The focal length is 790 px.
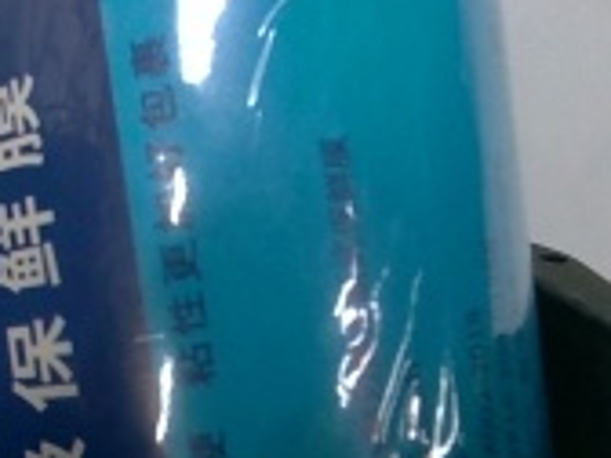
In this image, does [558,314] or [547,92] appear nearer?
[558,314]

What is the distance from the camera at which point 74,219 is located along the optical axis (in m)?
0.061

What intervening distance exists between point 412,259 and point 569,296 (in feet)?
0.101

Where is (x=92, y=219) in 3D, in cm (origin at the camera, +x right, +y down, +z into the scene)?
(-1.7, -0.1, 6.1)

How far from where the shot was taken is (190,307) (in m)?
0.061

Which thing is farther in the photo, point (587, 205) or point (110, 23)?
point (587, 205)

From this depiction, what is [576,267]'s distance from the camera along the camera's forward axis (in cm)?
9.7

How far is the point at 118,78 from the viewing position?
0.061 metres

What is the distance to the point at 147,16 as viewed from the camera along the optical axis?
0.203 ft

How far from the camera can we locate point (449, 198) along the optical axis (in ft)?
0.227

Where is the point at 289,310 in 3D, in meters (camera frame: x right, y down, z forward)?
(-0.001, 0.006, 0.062)

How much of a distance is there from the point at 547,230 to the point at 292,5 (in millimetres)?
69

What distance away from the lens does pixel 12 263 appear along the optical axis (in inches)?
2.47

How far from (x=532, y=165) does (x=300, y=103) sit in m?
0.066

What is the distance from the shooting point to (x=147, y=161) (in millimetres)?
61

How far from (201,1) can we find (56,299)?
26mm

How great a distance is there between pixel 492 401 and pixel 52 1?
5.0cm

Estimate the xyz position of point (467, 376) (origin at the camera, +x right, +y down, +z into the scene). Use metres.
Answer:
(0.013, 0.013, 0.069)

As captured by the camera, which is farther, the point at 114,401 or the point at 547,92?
the point at 547,92

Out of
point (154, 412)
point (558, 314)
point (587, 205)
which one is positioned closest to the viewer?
point (154, 412)

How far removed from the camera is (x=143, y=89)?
0.202ft

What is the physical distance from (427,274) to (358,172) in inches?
0.41

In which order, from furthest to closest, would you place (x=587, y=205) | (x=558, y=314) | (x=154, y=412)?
(x=587, y=205), (x=558, y=314), (x=154, y=412)
